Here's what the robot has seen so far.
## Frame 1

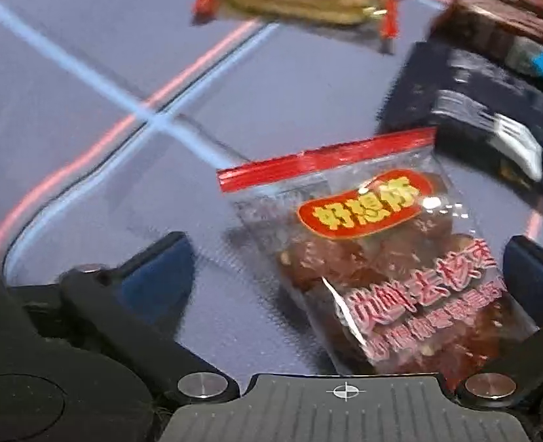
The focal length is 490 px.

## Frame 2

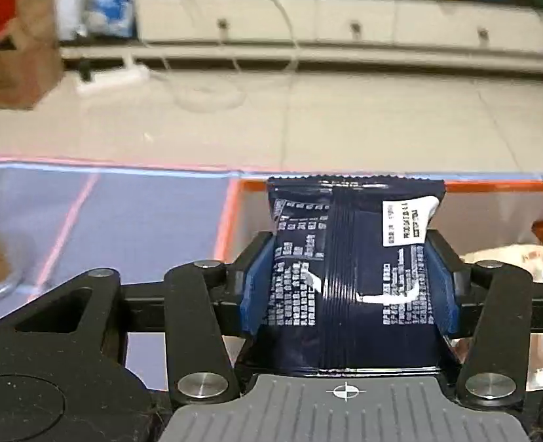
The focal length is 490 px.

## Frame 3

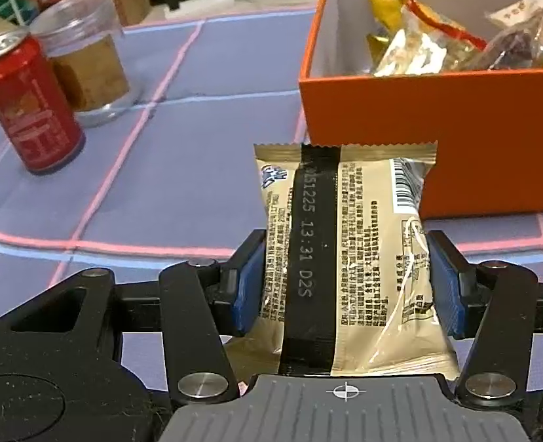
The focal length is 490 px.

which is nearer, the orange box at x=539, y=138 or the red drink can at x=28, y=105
The orange box
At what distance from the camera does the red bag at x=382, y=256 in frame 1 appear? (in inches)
Around 5.4 in
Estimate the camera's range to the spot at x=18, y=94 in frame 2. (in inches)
Around 53.9 in
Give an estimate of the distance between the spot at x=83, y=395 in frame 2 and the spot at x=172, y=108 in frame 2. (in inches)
Around 54.4 in
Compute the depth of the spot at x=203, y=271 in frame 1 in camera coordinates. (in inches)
Around 6.5 in
